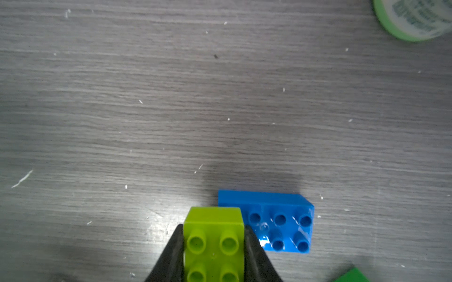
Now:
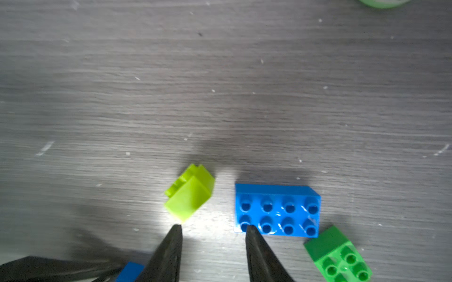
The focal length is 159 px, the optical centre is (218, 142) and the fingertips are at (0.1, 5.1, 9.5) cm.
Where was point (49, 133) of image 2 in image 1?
[28, 161]
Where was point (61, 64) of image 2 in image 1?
[47, 81]
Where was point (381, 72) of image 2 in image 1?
[408, 107]
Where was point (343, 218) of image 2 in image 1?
[365, 260]
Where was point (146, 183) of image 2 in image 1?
[146, 220]
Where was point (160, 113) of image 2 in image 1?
[167, 142]
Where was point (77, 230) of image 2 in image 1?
[60, 276]
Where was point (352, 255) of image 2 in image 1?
out of view
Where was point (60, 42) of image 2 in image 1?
[46, 55]
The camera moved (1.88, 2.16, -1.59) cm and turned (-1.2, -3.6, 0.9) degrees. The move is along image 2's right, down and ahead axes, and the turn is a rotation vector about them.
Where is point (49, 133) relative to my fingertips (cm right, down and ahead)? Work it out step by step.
In image 1: (28, 161)
Lens distortion: small
With the camera's turn undone = (28, 161) rotated by (1.2, 3.6, -0.9) degrees = (51, 159)
Parallax in y = 159 - 133 = 26 px
Pixels from centre = 159 - 142 = 17 px
Depth = (focal length * move down - pixels from centre * move ahead) / parallax = (159 * 2.16 - 17 * (-1.59)) / 26 = (343.44 - (-27.03)) / 26 = 370.47 / 26 = 14.2 cm
Right of the camera = (x - centre x) * depth / focal length = (49 - 218) * 14.2 / 159 = -15.1 cm
Down from the camera = (y - centre y) * depth / focal length = (133 - 142) * 14.2 / 159 = -0.8 cm
From the fingertips = (right, down, depth) - fingertips = (-15.1, -0.8, 14.2) - (0.1, 5.1, 9.5) = (-15.2, -5.9, 4.7) cm
If I closed now, would that point be between the fingertips? no
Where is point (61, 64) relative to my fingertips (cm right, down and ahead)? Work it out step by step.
In image 1: (47, 81)
Lens distortion: small, but non-square pixels can throw off triangulation
Depth ≈ 14.0 cm
Right of the camera ≈ -13.9 cm
Down from the camera ≈ -6.4 cm
From the fingertips = (right, down, depth) - fingertips = (-13.9, -6.4, 14.0) - (0.1, 5.1, 9.5) = (-14.0, -11.5, 4.5) cm
If I closed now, would that point be between the fingertips? no
